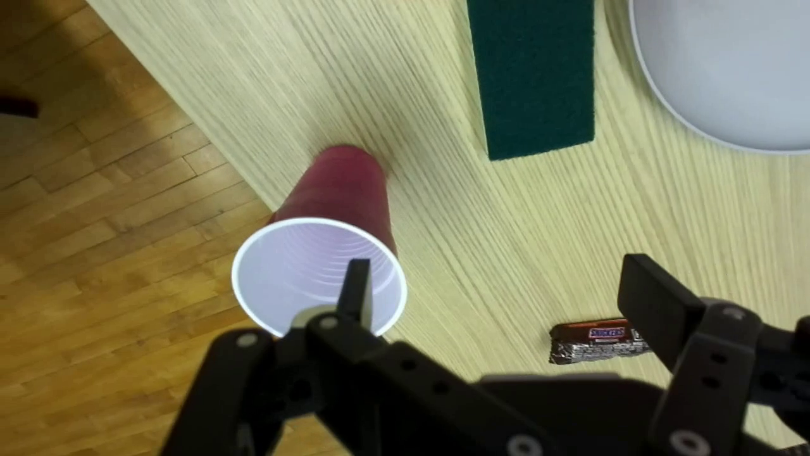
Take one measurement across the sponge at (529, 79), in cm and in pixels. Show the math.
Real span ≈ 6.9 cm
Edges: (478, 80), (593, 79)
Span in the image = √((593 − 478)² + (80 − 79)²) = 115 px
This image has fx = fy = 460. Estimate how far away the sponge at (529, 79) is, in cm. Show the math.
Distance = focal length × real span / span in the image = 460 × 6.9 / 115 = 27.6 cm
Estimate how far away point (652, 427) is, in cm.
7.3
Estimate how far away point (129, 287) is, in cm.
134.9
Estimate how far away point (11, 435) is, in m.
1.803
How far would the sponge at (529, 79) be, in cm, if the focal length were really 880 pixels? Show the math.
Distance = focal length × real span / span in the image = 880 × 6.9 / 115 = 52.8 cm
